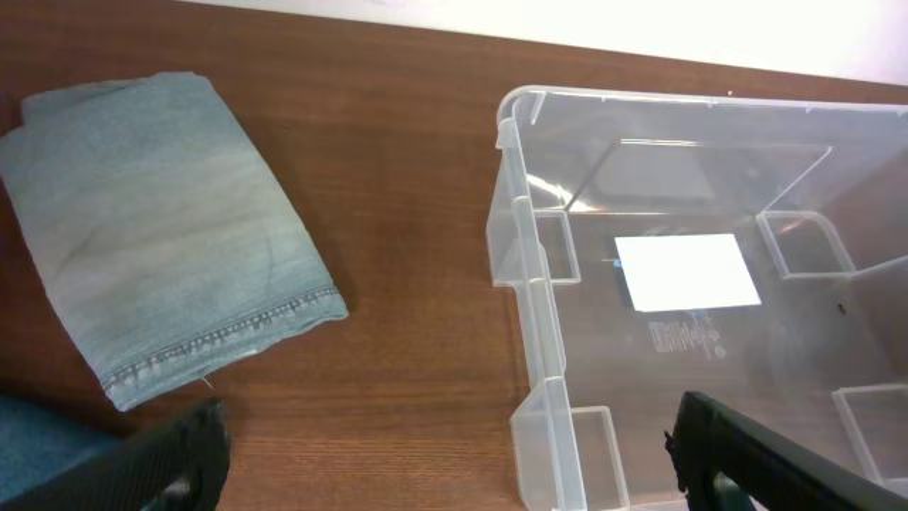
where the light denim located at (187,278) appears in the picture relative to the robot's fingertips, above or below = above
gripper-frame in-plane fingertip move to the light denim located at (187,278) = 17.9 cm left, then 7.6 cm down
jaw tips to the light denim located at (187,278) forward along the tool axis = 19.8 cm
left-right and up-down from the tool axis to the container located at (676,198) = 20.1 cm right, then 6.3 cm down
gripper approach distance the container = 32.9 cm
